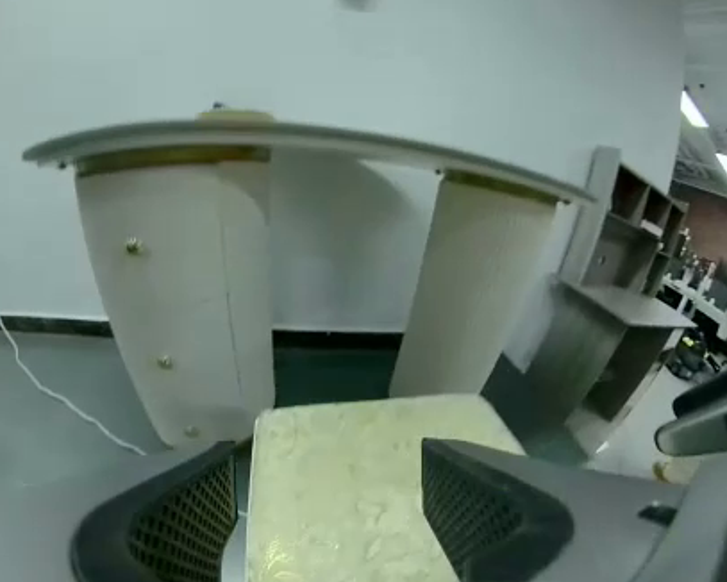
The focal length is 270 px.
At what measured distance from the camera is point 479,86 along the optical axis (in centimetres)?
54.5

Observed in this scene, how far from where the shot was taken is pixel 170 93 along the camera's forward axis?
1.506 feet

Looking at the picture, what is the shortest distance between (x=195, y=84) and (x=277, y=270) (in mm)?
490

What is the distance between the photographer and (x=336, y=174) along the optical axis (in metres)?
0.569

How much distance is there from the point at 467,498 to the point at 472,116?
28.86 inches

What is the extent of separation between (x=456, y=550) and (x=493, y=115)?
77.9cm

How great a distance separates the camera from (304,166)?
556mm

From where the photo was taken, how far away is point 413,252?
2.189ft

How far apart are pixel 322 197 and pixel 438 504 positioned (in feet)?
1.964

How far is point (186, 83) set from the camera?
1.501 ft

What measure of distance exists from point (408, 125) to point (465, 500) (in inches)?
26.44

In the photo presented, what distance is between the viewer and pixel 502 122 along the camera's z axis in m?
0.583

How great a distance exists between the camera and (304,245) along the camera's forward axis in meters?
0.636

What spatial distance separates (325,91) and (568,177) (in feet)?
2.228

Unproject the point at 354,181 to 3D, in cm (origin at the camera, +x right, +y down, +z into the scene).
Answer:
(-1.7, -24.4, 58.0)

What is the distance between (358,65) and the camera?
0.504 metres

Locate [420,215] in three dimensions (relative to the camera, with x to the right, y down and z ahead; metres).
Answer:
(0.137, -0.182, 0.636)

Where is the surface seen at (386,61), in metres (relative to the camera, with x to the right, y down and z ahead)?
(0.061, -0.510, 0.506)
